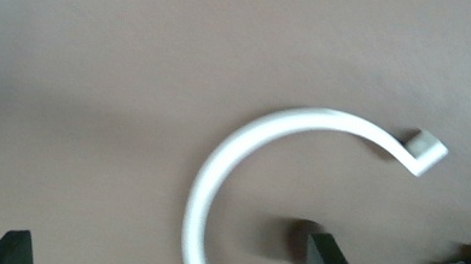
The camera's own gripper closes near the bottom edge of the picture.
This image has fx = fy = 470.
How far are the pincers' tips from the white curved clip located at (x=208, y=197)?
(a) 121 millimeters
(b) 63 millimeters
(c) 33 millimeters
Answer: (a) 121 millimeters
